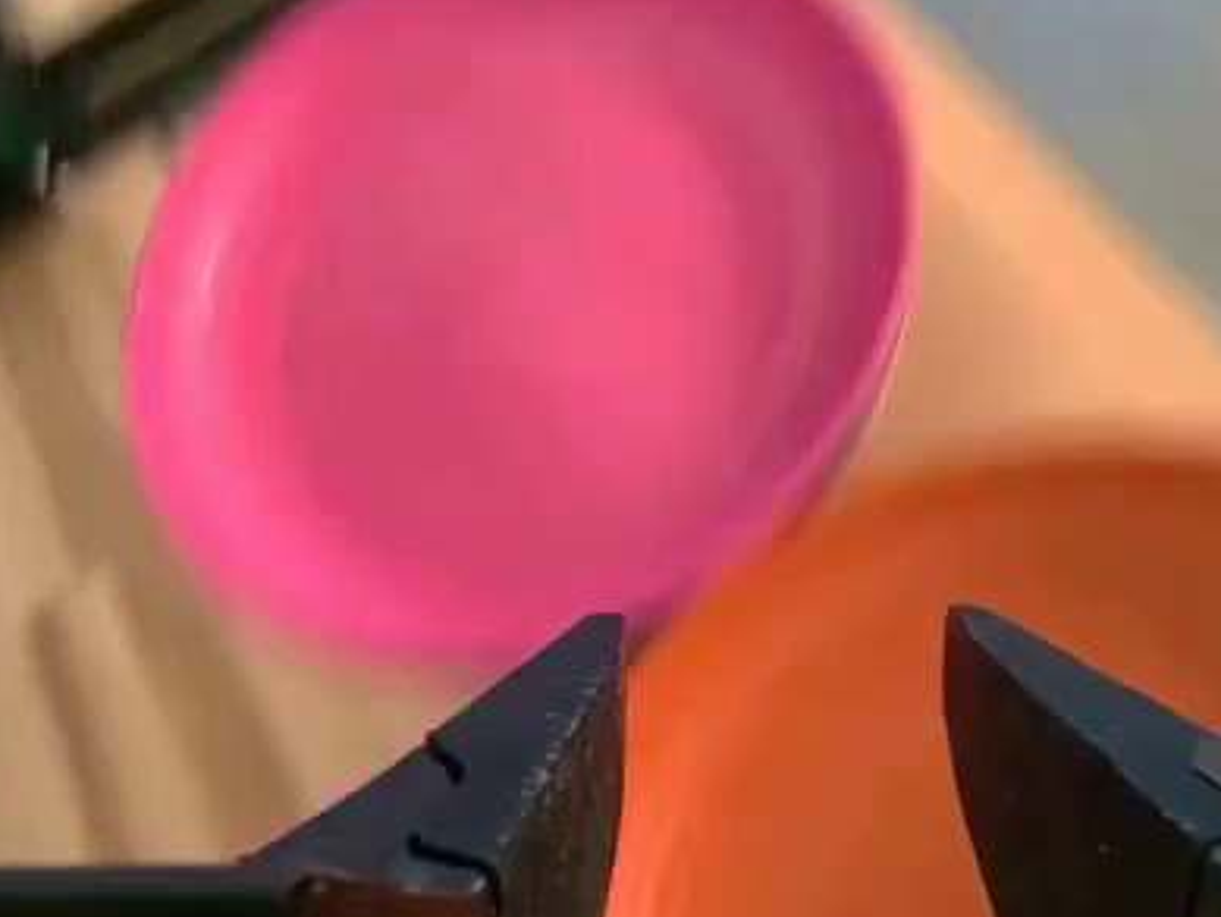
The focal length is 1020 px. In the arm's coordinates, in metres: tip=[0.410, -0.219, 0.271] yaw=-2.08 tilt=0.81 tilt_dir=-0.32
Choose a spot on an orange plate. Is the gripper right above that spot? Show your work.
Orange plate: pixel (1175, 604)
Where the gripper would land: (843, 783)
Gap right in the picture ≈ 0.063 m
Gap up in the picture ≈ 0.028 m
Picture right, in the arm's axes = (cos(yaw), sin(yaw)) = (cos(-2.08), sin(-2.08)) = (-0.487, -0.873)
Picture up, in the arm's axes = (-sin(yaw), cos(yaw)) = (0.873, -0.487)
Move = gap right × picture right + gap up × picture up = 0.063 × (-0.487, -0.873) + 0.028 × (0.873, -0.487) = (-0.006, -0.069) m
New position = tip + move = (0.410, -0.219) + (-0.006, -0.069) = (0.404, -0.288) m
Distance to move = √((-0.006)² + (-0.069)²) = 0.069 m
Lined up (within 0.02 m)? 0.069 ≥ 0.02, so no
